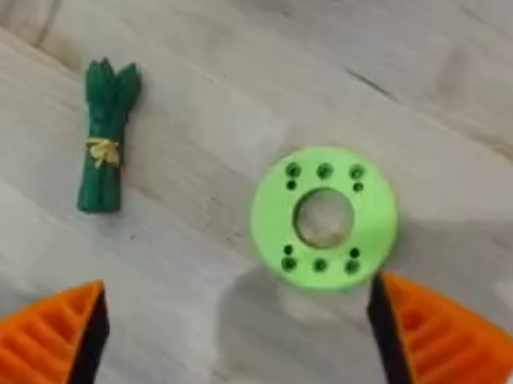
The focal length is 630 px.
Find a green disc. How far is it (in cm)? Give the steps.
Pixel: (318, 168)
Edges: (251, 218), (397, 218)
Span in the image = 397 − 251 = 146 px
Actual span ≈ 8.8 cm
Distance from the camera = focal length × actual span / span in the image = 630 × 8.8 / 146 = 38.0 cm
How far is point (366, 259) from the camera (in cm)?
37.9
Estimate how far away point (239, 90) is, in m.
0.412
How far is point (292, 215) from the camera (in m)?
0.389
